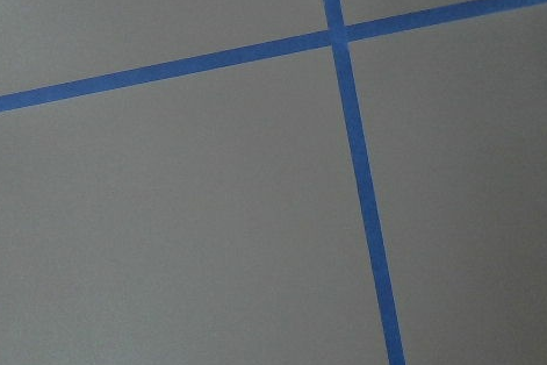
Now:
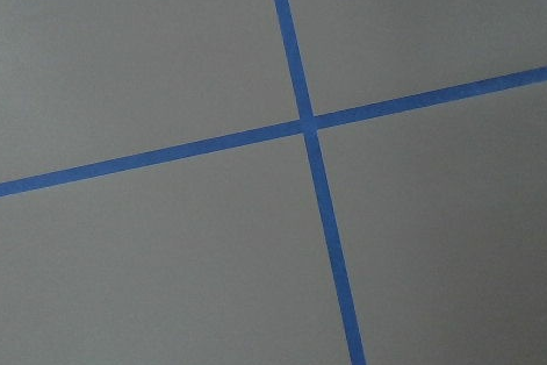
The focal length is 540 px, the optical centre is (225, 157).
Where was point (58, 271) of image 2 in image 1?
[51, 199]
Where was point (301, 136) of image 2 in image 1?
[329, 49]
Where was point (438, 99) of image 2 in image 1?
[488, 9]
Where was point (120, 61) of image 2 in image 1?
out of view
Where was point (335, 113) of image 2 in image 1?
[369, 23]
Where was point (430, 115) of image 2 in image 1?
[478, 28]
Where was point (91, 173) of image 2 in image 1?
[87, 89]
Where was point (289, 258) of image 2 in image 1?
[311, 188]
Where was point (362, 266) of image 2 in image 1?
[392, 198]
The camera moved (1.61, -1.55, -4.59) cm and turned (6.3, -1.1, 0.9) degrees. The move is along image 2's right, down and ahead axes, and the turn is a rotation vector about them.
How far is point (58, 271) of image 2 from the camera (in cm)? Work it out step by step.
Match in image 1: (51, 199)
Lens distortion: small
Corrected for the turn = (51, 199) rotated by (-6.3, 1.1, -0.9) degrees = (61, 262)
Disparity in y = 262 - 271 = -9 px, too small to triangulate
Estimated depth ≈ 39.6 cm
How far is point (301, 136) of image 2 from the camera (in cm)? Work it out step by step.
Match in image 1: (329, 49)
Lens distortion: small
Corrected for the turn = (329, 49) rotated by (-6.3, 1.1, -0.9) degrees = (337, 108)
Disparity in x = 337 - 301 = 36 px
Pixels from centre = 337 - 225 = 112 px
Depth = (focal length × move right - pixels from centre × move ahead) / disparity = (540 × 1.61 - 112 × (-4.59)) / 36 = (869.4 - (-514.08)) / 36 = 1383.48 / 36 = 38.4 cm
